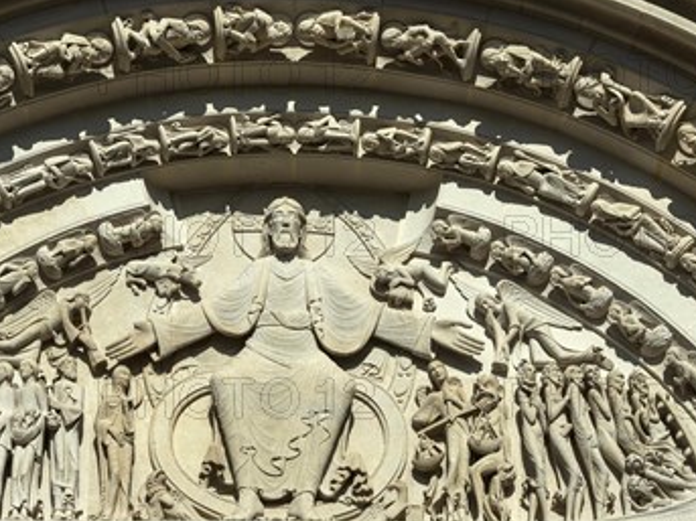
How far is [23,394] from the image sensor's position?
1054 centimetres

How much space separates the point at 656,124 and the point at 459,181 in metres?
1.07

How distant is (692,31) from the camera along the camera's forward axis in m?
10.9

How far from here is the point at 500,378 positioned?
1088 centimetres

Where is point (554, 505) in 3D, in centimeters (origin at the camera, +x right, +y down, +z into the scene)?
(98, 116, 1038)

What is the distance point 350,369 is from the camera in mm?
10934

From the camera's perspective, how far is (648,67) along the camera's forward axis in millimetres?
11148

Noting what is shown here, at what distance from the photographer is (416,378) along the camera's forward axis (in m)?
10.9

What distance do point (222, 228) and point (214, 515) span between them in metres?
1.79

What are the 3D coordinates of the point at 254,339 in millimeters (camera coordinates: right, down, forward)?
(-468, 397, 10948)

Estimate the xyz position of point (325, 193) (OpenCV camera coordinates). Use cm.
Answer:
(-12, -35, 1157)

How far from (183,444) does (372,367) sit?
105cm

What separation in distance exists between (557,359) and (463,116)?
4.68 feet

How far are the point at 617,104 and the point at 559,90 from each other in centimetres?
31

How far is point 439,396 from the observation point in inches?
423

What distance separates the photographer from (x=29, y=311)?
10.9 metres

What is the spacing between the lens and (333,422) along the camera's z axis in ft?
34.8

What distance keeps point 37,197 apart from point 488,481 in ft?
8.87
